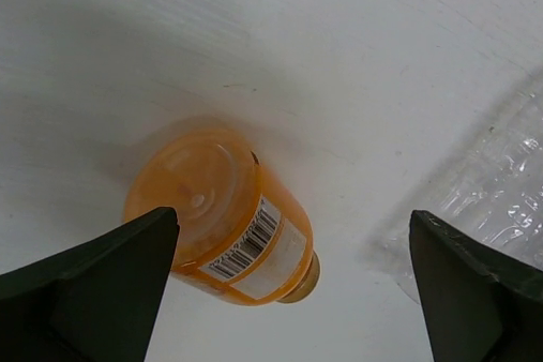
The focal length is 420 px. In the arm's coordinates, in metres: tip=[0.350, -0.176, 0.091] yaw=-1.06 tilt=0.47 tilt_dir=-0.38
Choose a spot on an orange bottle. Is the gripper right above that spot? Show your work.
Orange bottle: pixel (245, 242)
Spot straight below the gripper: (248, 142)
Offset right in the image: about -0.014 m
Offset up in the image: about -0.019 m
Image right, in the arm's axes = (cos(yaw), sin(yaw)) = (cos(-1.06), sin(-1.06)) = (0.489, -0.872)
Image up, in the arm's axes = (-sin(yaw), cos(yaw)) = (0.872, 0.489)
Move = offset right * image right + offset up * image up = -0.014 * (0.489, -0.872) + (-0.019) * (0.872, 0.489) = (-0.023, 0.003) m
Goal = tip + move = (0.350, -0.176) + (-0.023, 0.003) = (0.327, -0.173) m
Length of the move = sqrt((-0.023)^2 + 0.003^2) = 0.023 m
Lined up (within 0.02 m)? 0.023 >= 0.02, so no
